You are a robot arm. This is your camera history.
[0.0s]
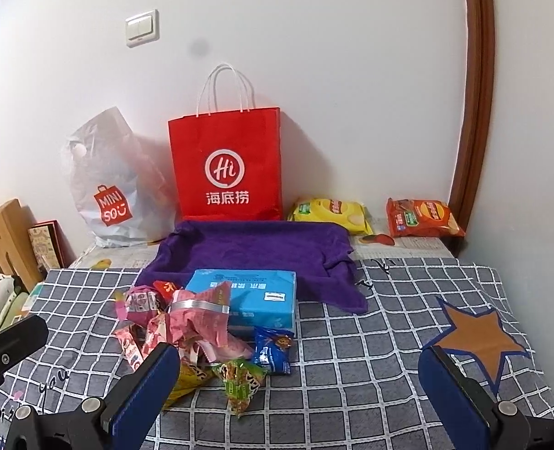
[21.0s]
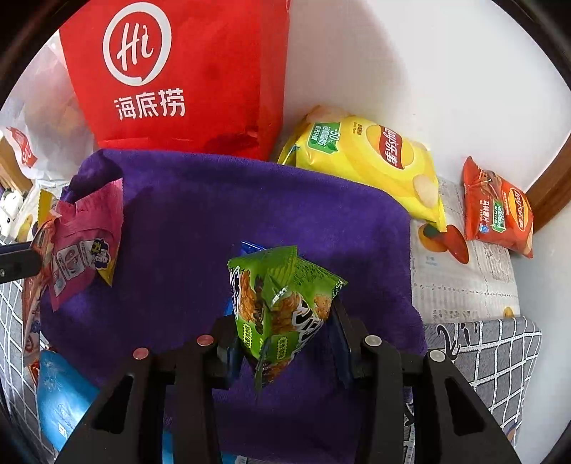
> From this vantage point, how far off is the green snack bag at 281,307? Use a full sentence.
The distance from the camera to the green snack bag at 281,307 is 2.7in.
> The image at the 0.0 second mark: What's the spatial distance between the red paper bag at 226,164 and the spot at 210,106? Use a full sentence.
Taking depth into account, the red paper bag at 226,164 and the spot at 210,106 are 6.5in apart.
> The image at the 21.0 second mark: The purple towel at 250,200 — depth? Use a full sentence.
The camera is separated from the purple towel at 250,200 by 7.4in.
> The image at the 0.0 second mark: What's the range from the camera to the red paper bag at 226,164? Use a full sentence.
The red paper bag at 226,164 sits 22.6in from the camera.
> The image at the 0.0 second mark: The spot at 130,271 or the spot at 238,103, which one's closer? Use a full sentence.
Of the spot at 238,103 and the spot at 130,271, nearest the camera position is the spot at 130,271.
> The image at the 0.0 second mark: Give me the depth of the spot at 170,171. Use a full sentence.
The spot at 170,171 appears at a camera distance of 27.0in.
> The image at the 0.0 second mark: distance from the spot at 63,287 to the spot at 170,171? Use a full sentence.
The estimated distance from the spot at 170,171 to the spot at 63,287 is 15.1in.
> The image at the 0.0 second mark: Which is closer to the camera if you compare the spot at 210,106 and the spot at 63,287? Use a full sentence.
Of the two, the spot at 210,106 and the spot at 63,287, the one nearest the camera is the spot at 63,287.
